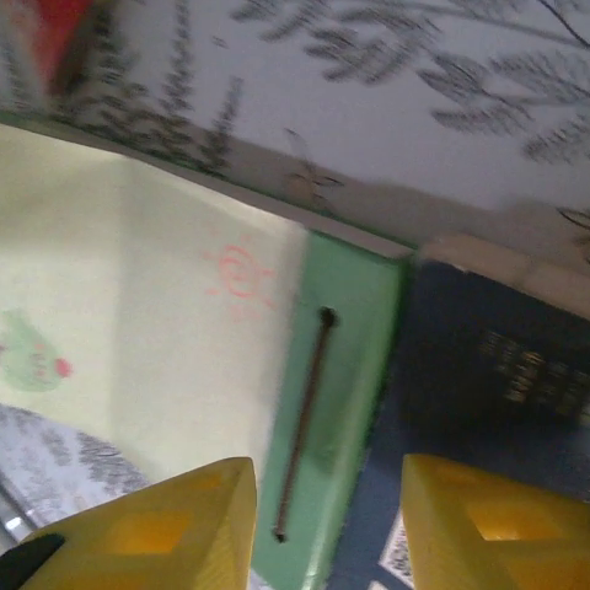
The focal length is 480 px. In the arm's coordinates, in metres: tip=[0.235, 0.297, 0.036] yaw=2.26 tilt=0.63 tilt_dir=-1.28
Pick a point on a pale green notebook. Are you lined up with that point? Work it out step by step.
Pale green notebook: pixel (111, 306)
Going straight down, the gripper lands at: (345, 462)
Error right in the image ≈ -0.074 m
Error up in the image ≈ 0.025 m
Image right, in the arm's axes = (cos(yaw), sin(yaw)) = (cos(2.26), sin(2.26)) = (-0.636, 0.772)
Image up, in the arm's axes = (-sin(yaw), cos(yaw)) = (-0.772, -0.636)
Move = error right × image right + error up × image up = -0.074 × (-0.636, 0.772) + 0.025 × (-0.772, -0.636) = (0.028, -0.073) m
New position = tip + move = (0.235, 0.297) + (0.028, -0.073) = (0.263, 0.224) m
Length of the move = √(0.028² + (-0.073)²) = 0.078 m
Lined up (within 0.02 m)? 0.078 ≥ 0.02, so no
